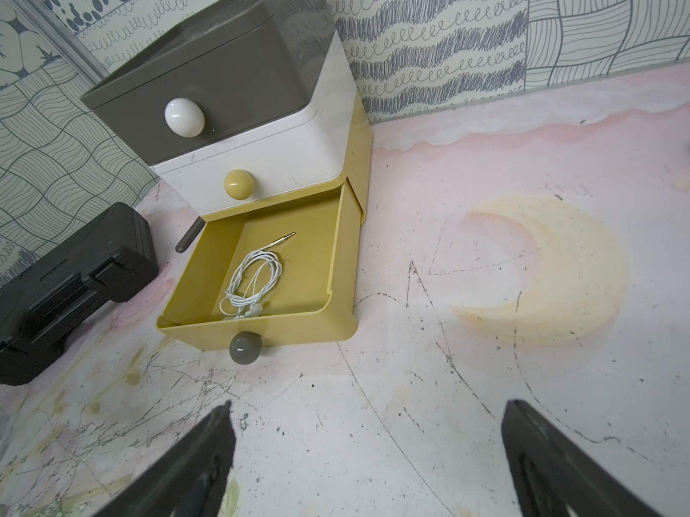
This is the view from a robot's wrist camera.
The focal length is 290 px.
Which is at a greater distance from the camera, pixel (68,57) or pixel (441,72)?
Pixel (68,57)
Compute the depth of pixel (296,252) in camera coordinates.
37.1 cm
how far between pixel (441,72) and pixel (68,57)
73.4 cm
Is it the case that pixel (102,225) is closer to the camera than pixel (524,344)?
Nope
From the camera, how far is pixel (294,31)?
24.4 cm
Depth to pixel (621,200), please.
24.1 cm
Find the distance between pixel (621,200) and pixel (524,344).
16.0 cm
